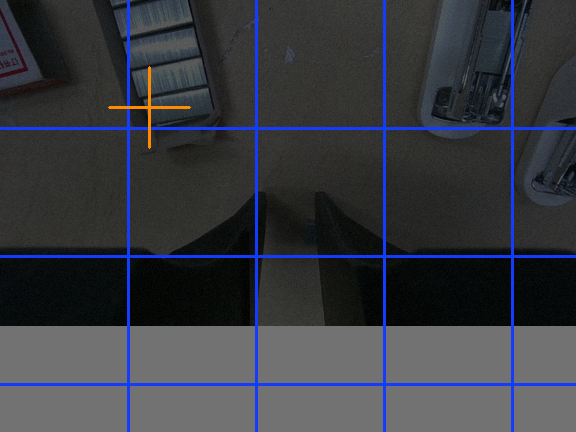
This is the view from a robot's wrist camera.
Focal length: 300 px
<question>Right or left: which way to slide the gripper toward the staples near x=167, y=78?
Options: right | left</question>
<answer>left</answer>
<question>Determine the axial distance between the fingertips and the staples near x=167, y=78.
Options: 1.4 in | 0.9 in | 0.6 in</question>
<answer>1.4 in</answer>
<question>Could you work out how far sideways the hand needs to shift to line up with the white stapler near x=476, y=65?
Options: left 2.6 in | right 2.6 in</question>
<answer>right 2.6 in</answer>
